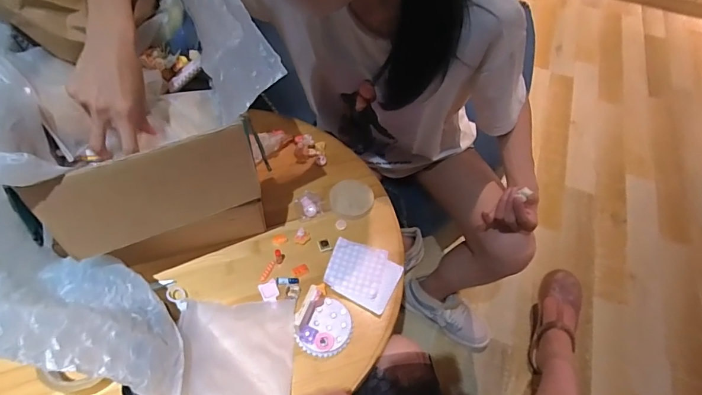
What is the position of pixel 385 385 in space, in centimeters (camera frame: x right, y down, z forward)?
(4.3, 23.2, 50.2)

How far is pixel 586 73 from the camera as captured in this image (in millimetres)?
1596

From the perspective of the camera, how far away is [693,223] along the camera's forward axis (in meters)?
1.23

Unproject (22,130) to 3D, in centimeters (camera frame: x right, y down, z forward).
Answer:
(-33.4, -6.8, 41.3)

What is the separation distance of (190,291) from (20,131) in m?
0.27

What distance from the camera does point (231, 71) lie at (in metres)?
0.46

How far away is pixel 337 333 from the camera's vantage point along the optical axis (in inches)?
20.73

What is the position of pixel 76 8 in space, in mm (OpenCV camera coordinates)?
(-323, -222, 477)

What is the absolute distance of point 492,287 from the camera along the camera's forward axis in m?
1.13

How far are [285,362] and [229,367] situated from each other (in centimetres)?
6.8

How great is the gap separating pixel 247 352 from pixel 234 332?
0.03 metres

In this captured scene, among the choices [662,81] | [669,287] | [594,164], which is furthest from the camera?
[662,81]

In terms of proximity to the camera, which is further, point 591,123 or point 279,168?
point 591,123

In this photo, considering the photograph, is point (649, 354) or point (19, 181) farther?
point (649, 354)

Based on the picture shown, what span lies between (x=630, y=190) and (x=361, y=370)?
3.876 feet

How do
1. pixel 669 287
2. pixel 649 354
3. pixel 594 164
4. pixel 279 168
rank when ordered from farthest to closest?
pixel 594 164 → pixel 669 287 → pixel 649 354 → pixel 279 168

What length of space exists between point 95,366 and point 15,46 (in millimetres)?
399

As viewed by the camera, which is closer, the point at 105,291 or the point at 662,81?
the point at 105,291

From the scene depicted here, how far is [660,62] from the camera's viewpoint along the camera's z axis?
161.2 cm

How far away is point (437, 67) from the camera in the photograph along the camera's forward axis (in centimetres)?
56.0

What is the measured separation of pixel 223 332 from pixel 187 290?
0.279 ft

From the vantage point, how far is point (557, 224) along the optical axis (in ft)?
3.98

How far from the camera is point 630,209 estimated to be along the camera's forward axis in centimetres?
125.2
